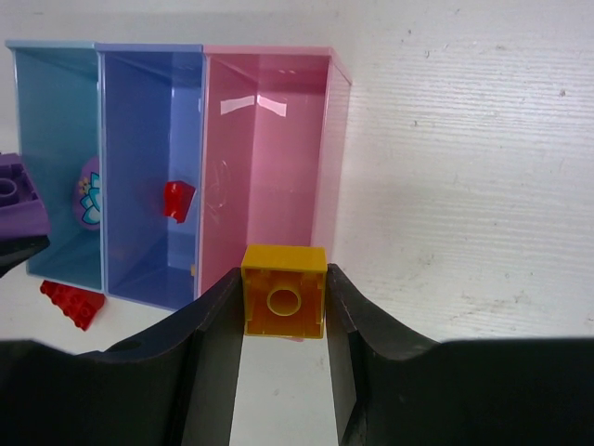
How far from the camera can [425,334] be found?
0.891ft

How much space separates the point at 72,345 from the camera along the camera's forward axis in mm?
378

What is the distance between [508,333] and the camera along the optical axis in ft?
0.837

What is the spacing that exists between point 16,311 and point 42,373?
46.2 cm

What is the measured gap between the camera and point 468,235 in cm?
25.1

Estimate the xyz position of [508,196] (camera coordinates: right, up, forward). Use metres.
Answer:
(0.137, 0.019, 0.239)

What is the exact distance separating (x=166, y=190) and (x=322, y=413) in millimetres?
226

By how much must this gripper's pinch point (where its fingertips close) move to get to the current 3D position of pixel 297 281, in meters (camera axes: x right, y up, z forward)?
(0.005, -0.002, -0.009)

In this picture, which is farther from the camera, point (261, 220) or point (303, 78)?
point (261, 220)

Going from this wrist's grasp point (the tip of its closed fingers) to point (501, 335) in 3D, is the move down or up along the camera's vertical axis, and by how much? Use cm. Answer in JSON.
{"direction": "down", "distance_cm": 5.9}

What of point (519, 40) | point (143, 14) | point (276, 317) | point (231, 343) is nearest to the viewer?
point (231, 343)

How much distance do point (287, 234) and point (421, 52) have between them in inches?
6.17

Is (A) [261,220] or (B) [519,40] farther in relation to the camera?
(A) [261,220]

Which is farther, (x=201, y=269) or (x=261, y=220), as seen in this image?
(x=261, y=220)

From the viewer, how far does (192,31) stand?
10.98 inches

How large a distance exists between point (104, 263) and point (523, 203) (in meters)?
0.285

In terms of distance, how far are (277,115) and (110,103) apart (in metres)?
0.111

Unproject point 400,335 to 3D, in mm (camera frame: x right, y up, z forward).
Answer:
(21, -23, 77)

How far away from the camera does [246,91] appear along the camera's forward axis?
10.08 inches

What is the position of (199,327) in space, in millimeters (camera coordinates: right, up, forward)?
(-23, -24, 85)

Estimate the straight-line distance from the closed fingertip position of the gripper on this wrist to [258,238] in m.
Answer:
0.146

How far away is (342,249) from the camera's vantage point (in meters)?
0.277

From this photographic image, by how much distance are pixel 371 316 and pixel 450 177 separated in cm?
18.6

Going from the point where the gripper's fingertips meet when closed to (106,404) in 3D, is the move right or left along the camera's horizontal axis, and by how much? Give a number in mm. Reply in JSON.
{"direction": "left", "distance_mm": 20}

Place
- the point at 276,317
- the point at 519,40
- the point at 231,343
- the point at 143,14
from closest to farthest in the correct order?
the point at 231,343 < the point at 276,317 < the point at 519,40 < the point at 143,14

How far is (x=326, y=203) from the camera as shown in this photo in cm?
23.9

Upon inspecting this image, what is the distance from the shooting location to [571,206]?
230 mm
